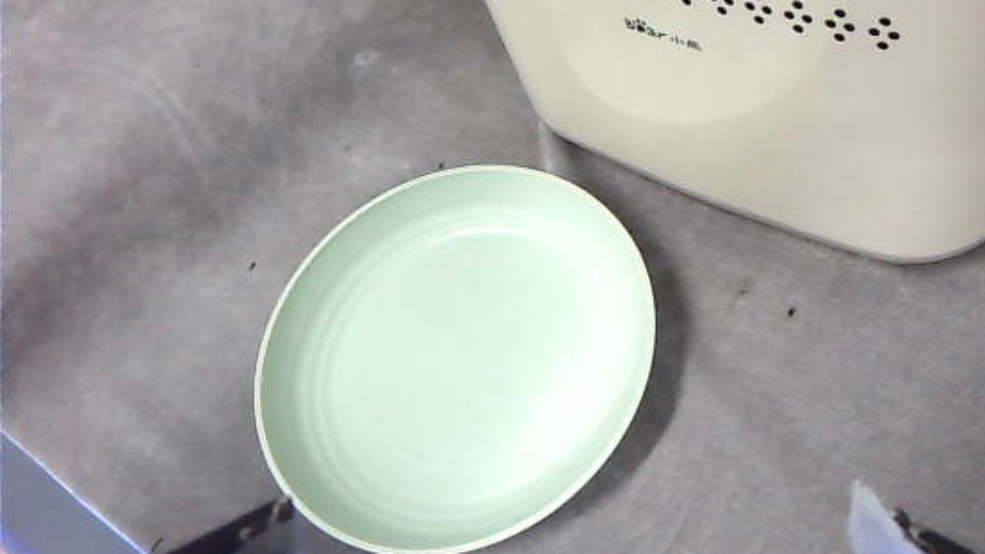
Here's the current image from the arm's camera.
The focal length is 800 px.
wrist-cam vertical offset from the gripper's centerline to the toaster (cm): 5.9 up
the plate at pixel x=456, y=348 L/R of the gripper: left
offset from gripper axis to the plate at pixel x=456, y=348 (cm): 6.2 left and 6.3 down
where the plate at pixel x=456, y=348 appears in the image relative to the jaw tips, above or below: above
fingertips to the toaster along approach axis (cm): 16.5
